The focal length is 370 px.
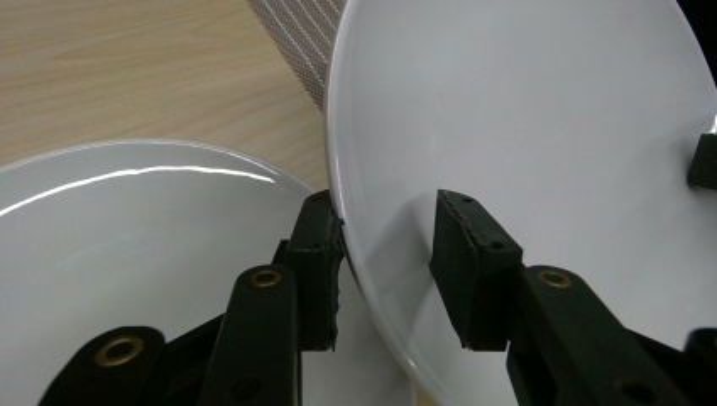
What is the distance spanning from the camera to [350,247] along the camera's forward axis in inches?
3.66

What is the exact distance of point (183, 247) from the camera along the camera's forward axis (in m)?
0.17

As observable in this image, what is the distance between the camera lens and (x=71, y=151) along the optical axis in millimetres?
152

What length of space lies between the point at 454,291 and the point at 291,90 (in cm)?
18.6

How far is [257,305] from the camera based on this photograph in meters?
0.06

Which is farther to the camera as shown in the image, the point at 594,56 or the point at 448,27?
the point at 594,56

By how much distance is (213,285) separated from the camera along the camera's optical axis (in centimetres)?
16.6

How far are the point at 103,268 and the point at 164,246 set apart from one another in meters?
0.02

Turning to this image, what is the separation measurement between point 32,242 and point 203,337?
13.0 cm

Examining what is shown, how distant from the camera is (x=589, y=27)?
16.2 cm

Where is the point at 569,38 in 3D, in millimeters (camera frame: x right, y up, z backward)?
(91, 71, -157)

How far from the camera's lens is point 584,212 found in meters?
0.15

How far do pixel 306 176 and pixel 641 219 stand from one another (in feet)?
0.54

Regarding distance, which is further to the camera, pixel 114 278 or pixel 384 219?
pixel 114 278

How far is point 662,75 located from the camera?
0.566 ft

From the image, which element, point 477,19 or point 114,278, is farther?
point 114,278

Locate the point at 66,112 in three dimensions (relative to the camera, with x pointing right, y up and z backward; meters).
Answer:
(-0.146, 0.046, -0.182)
